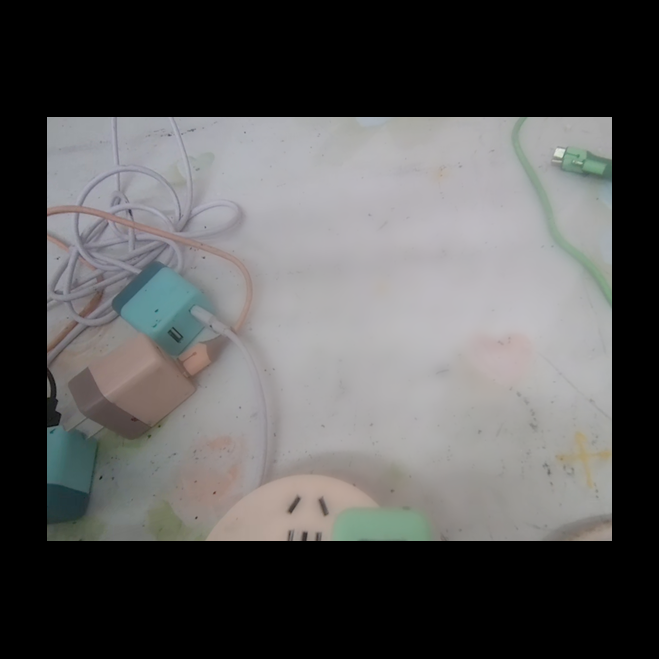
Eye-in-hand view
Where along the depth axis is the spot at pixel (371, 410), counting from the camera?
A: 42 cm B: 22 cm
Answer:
B
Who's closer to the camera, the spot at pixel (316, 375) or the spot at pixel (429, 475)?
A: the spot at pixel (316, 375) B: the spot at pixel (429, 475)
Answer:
B
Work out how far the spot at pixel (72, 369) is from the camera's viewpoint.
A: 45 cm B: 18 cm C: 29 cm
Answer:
C
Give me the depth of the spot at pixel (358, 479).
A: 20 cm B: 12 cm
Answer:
A
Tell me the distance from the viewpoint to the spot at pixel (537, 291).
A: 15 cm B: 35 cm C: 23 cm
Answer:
C
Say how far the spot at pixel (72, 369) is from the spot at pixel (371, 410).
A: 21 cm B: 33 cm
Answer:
A
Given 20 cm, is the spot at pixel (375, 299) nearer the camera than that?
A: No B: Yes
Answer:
A
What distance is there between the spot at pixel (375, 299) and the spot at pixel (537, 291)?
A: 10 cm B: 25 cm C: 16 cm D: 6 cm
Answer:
A
